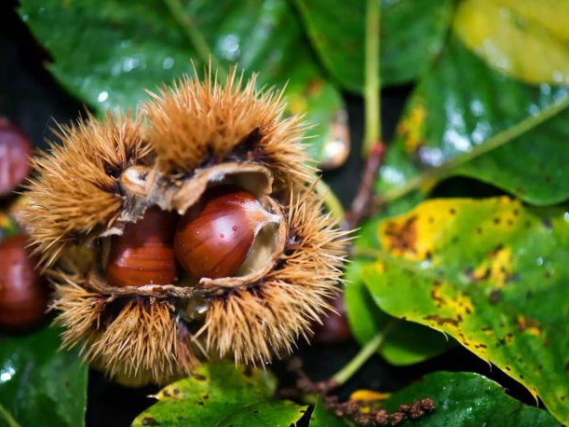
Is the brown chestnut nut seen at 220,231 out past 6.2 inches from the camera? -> yes
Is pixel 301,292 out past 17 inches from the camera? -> no
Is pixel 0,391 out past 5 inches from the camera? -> yes
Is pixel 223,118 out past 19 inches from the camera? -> no
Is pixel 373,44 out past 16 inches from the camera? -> no
